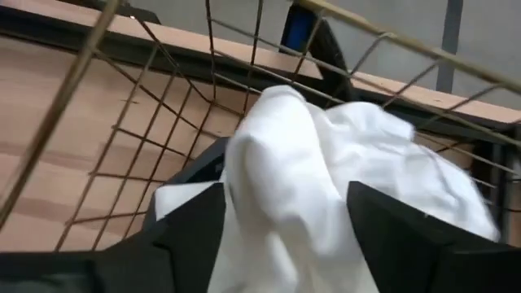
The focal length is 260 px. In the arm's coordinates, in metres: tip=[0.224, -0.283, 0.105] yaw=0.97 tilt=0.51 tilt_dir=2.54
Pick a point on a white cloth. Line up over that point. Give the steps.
White cloth: pixel (326, 179)
Spot straight below the gripper: (291, 191)
Offset right in the image ≈ 0.016 m
Offset up in the image ≈ 0.005 m
Image right, in the arm's axes = (cos(yaw), sin(yaw)) = (cos(0.97), sin(0.97)) = (0.565, 0.825)
Image up, in the arm's axes = (-sin(yaw), cos(yaw)) = (-0.825, 0.565)
Move = offset right · image right + offset up · image up = 0.016 · (0.565, 0.825) + 0.005 · (-0.825, 0.565) = (0.005, 0.016) m
Goal = tip + move = (0.224, -0.283) + (0.005, 0.016) = (0.229, -0.267) m
Length of the move = √(0.005² + 0.016²) = 0.017 m
Lined up before moving (within 0.02 m)? 0.017 < 0.02, so yes
